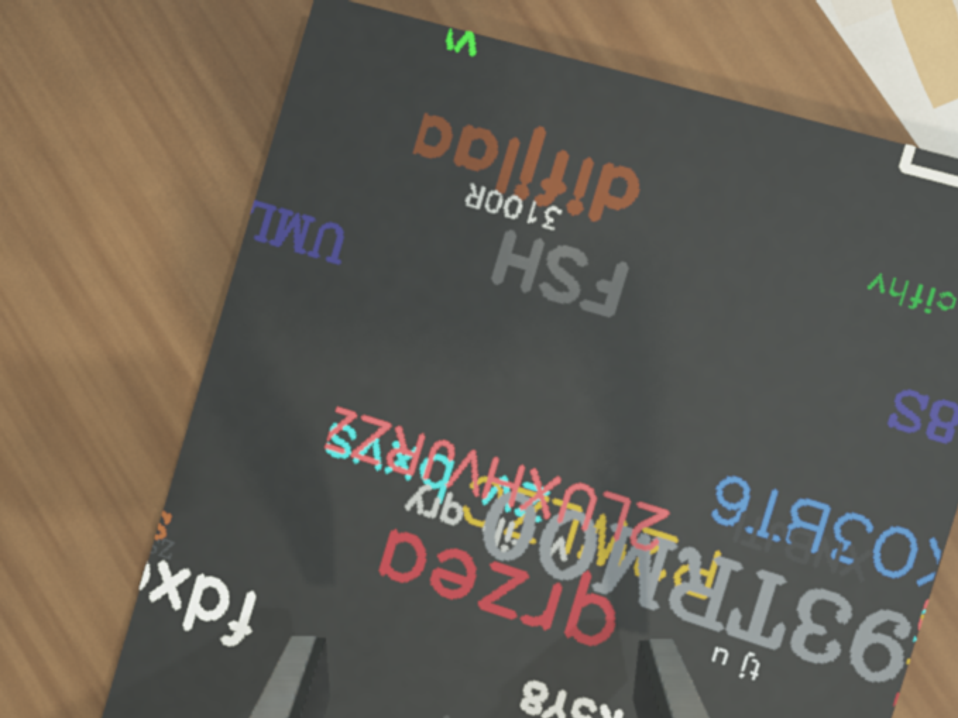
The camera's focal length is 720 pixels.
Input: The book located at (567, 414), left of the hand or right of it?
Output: Right
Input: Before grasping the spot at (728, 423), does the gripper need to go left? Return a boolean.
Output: False
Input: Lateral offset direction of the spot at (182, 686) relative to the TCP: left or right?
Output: Left
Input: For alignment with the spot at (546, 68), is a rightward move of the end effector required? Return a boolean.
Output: True
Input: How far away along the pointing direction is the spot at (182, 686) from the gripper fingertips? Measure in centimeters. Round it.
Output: 2 centimeters
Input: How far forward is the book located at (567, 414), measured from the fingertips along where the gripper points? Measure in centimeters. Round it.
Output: 3 centimeters
